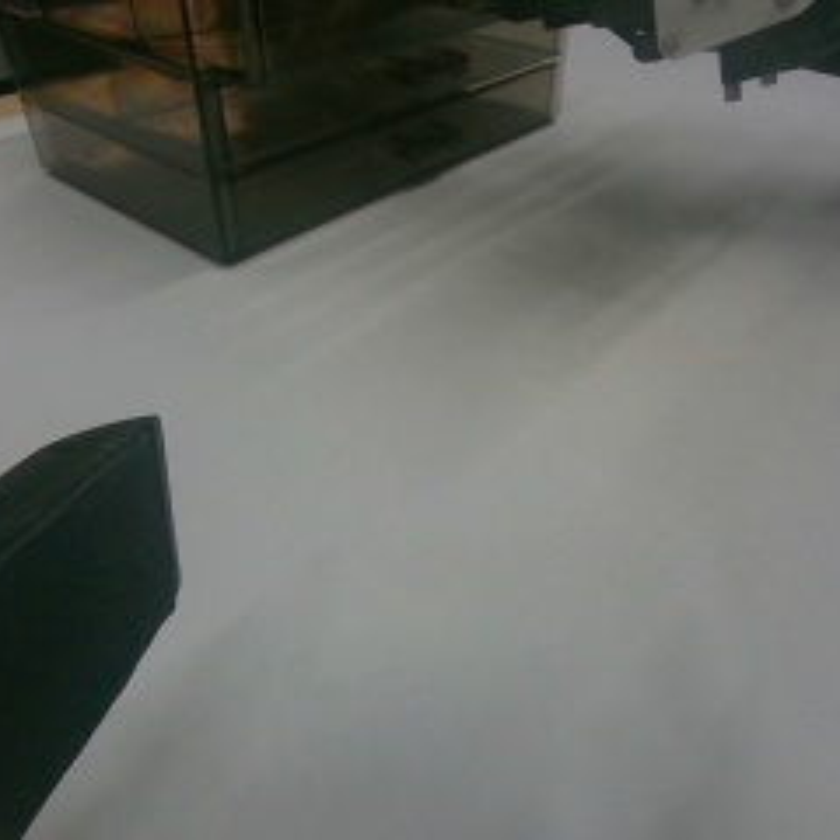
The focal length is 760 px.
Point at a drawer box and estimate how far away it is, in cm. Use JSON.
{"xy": [274, 106], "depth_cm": 27.8}
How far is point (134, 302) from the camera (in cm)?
27.1
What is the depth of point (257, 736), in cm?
15.5
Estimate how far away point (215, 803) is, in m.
0.144
